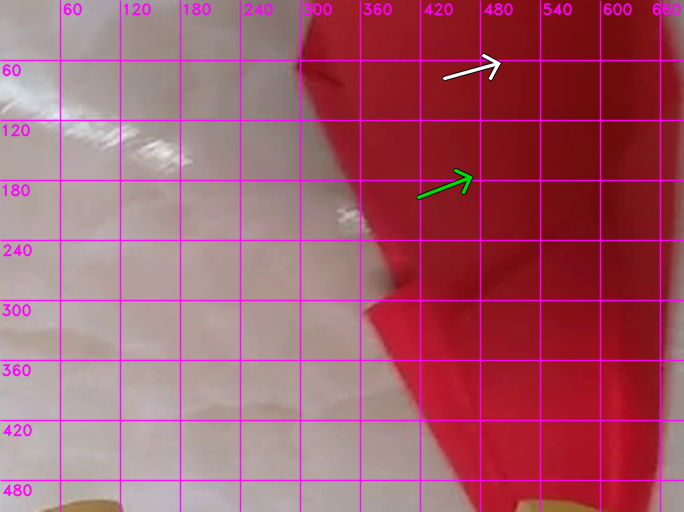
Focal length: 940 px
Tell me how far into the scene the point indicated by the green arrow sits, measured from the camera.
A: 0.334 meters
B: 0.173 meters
B

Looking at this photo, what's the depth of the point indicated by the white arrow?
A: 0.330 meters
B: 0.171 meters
B

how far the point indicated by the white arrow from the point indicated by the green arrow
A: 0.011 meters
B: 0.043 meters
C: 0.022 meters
C

